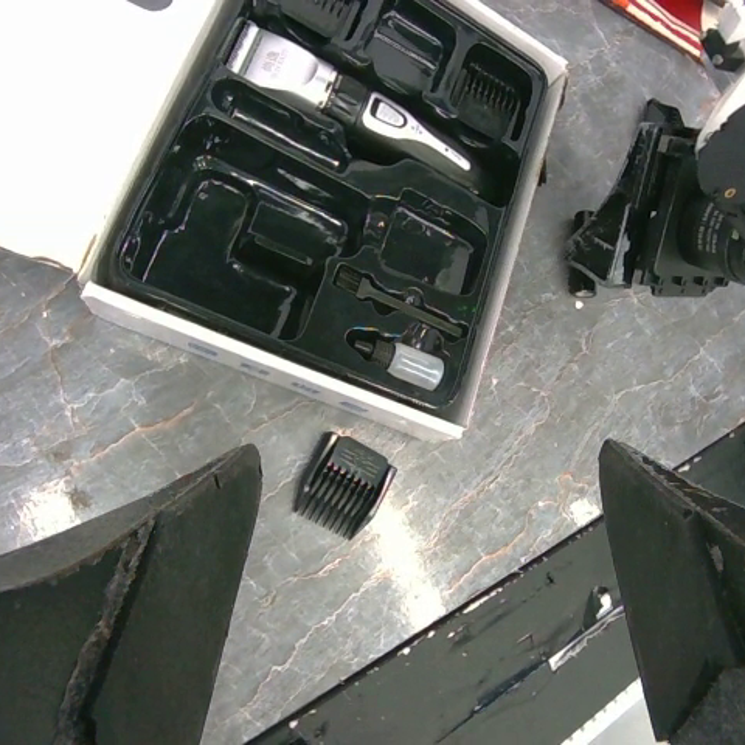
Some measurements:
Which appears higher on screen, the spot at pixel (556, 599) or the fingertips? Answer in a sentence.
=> In the picture, the fingertips appear higher than the spot at pixel (556, 599).
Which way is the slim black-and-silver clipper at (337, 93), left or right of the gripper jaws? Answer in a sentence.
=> To grasp the slim black-and-silver clipper at (337, 93), the jaws have to slide left.
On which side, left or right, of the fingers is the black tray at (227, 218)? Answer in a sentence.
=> With the gripper as reference, the black tray at (227, 218) sits to the left.
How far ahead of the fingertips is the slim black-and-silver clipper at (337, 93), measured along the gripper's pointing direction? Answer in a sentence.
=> The fingertips would draw even with the slim black-and-silver clipper at (337, 93) after a forward move of 27.1 centimeters.
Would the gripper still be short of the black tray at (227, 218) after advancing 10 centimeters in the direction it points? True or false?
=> True.
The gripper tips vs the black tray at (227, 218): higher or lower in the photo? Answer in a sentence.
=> In the photo, the gripper tips appear lower than the black tray at (227, 218).
